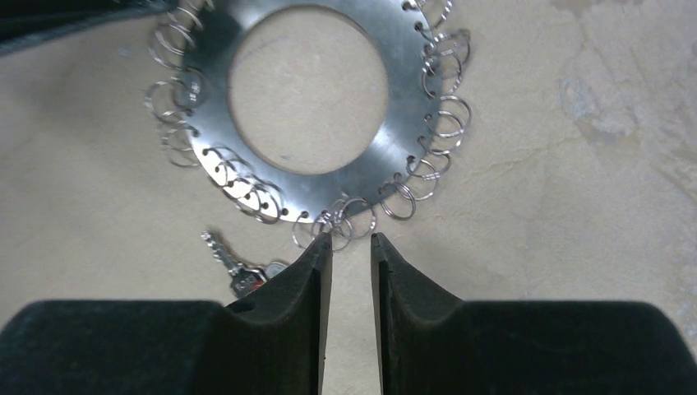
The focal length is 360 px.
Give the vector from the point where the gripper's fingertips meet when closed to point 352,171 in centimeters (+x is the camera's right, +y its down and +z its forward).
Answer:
(0.0, -3.2, 4.5)

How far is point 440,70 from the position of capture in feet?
0.592

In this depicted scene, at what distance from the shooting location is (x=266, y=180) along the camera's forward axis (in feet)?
0.658

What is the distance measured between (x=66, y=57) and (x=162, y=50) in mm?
57

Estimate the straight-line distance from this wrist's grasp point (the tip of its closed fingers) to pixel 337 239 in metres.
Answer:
0.056

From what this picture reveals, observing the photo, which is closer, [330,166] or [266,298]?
[266,298]

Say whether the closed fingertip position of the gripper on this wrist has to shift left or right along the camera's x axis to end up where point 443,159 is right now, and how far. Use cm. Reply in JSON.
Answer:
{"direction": "right", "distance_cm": 4.9}

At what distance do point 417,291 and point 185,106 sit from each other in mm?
173

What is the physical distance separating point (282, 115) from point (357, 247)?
8.4 centimetres

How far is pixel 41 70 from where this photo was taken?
20.1 centimetres

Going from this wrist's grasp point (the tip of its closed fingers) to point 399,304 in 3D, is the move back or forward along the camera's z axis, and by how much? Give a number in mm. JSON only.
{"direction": "back", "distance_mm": 73}

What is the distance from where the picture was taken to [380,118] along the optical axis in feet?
0.621

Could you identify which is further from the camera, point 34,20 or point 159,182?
point 159,182

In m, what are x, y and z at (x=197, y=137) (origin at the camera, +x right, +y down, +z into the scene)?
(-0.088, -0.037, 0.199)

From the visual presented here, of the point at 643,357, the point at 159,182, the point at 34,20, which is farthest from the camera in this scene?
the point at 159,182

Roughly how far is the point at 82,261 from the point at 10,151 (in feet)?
0.253

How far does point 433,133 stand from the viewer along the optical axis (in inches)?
7.34

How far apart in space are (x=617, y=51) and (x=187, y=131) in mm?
227

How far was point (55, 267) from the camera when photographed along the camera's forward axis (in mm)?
225

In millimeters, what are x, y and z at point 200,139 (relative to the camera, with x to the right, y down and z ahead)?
(-87, -36, 199)

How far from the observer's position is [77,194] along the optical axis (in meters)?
0.214

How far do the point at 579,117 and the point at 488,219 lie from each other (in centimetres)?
6.8

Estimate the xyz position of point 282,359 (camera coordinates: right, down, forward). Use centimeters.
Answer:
(-1.2, 2.5, 5.8)

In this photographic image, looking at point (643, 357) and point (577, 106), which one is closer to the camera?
point (643, 357)

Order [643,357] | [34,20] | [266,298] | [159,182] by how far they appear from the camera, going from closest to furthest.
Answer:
[643,357], [266,298], [34,20], [159,182]

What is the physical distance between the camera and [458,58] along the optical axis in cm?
17.9

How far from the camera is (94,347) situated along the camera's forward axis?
1.23 inches
